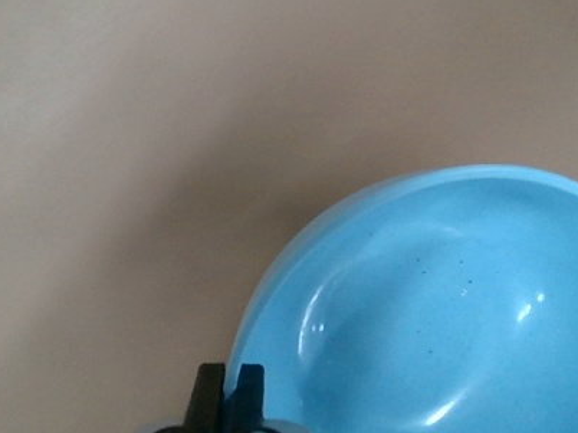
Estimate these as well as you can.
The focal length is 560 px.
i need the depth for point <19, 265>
Approximately 29.6 centimetres.
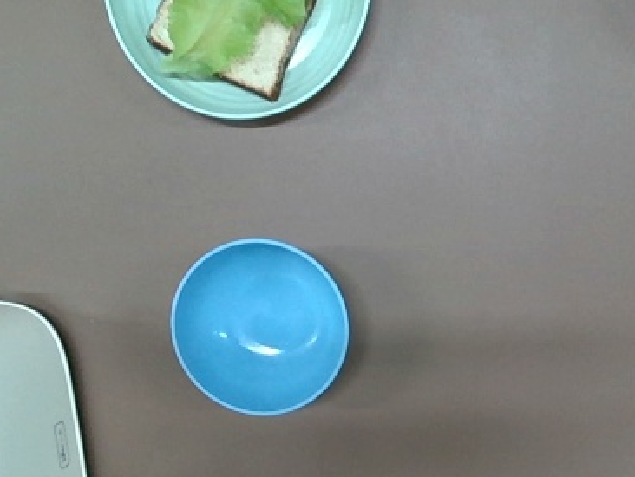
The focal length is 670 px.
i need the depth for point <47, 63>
Approximately 57.6 centimetres.
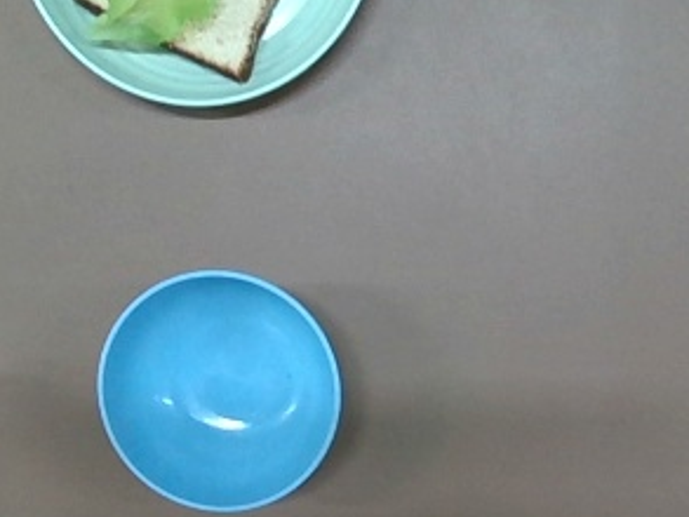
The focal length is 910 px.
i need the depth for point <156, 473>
Approximately 50.9 centimetres.
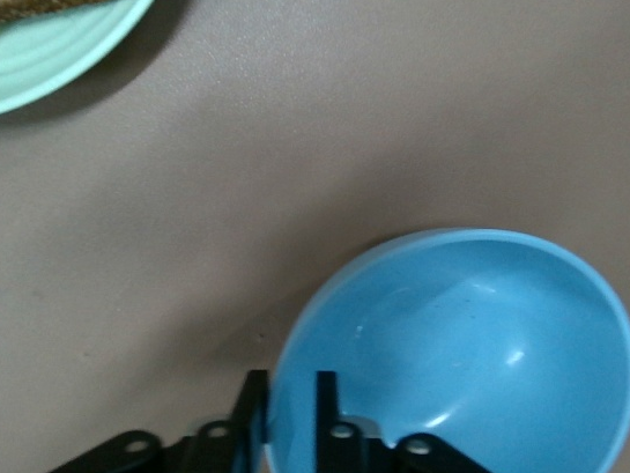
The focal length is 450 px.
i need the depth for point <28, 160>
Approximately 16.8 centimetres.
